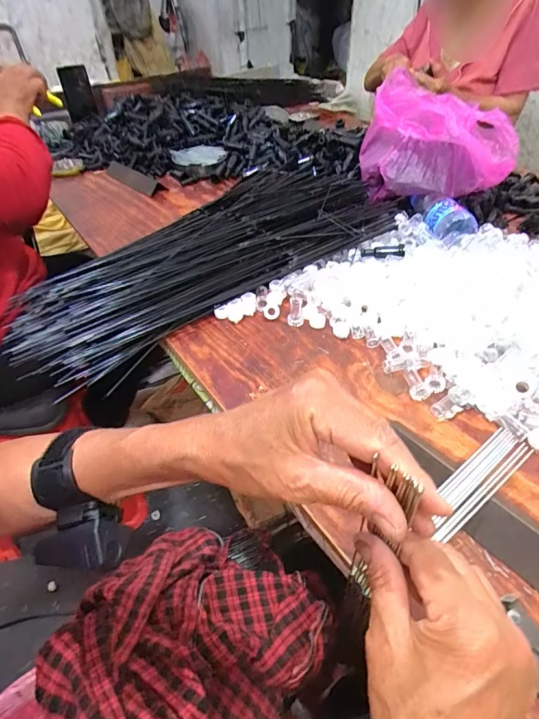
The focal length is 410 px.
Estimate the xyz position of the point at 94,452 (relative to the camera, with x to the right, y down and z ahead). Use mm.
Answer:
(-120, 64, 282)

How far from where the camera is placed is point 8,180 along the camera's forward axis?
1.985ft

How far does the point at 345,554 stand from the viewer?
0.358m

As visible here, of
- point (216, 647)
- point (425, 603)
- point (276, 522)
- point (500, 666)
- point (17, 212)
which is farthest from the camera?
point (276, 522)

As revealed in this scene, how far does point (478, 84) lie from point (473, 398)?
1148 millimetres

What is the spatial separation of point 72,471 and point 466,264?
571 millimetres

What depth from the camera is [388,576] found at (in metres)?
0.239

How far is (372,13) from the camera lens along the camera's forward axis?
1.876 metres

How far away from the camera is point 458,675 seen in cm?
18.7

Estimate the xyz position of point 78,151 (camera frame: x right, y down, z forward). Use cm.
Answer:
(-47.6, -52.0, 102.7)

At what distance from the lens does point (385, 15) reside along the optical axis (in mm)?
1774

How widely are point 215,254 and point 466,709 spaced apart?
0.568 metres

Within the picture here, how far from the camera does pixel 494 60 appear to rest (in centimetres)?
113.3

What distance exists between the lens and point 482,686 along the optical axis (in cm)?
18.4

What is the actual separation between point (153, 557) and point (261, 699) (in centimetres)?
18.8

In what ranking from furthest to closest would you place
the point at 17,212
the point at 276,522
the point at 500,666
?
the point at 276,522, the point at 17,212, the point at 500,666

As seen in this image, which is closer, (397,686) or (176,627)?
(397,686)

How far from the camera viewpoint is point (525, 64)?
113.0 cm

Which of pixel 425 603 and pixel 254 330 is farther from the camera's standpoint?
pixel 254 330

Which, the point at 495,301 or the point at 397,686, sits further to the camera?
the point at 495,301

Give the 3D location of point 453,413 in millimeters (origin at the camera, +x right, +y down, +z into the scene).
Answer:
(203, 60, 453)

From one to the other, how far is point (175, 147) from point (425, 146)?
0.605 metres

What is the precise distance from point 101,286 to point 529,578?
578 millimetres
